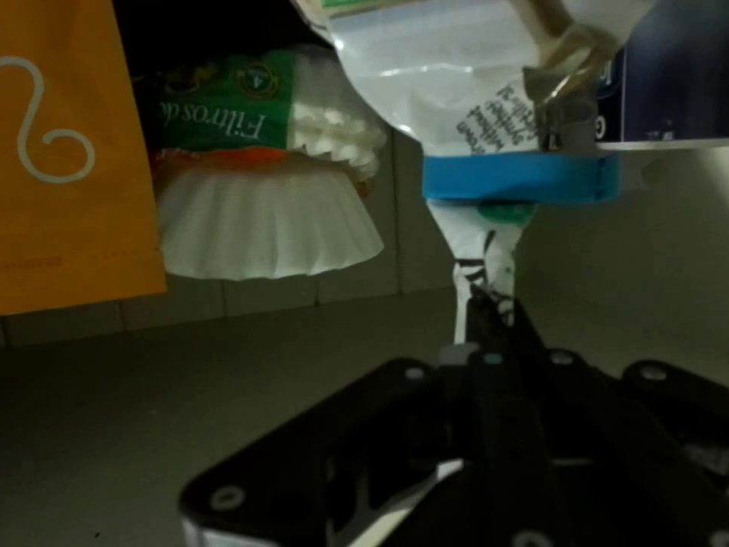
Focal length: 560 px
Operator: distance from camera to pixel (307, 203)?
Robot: ~0.260 meters
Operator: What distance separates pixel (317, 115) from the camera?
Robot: ~0.244 meters
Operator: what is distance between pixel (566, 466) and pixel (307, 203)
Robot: ~0.188 meters
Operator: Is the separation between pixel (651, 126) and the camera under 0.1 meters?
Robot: No
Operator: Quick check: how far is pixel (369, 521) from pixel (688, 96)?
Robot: ~0.279 meters
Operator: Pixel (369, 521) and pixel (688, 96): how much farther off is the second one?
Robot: ~0.173 meters
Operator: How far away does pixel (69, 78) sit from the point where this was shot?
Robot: ~0.216 meters
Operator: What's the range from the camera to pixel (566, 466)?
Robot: ~0.094 meters
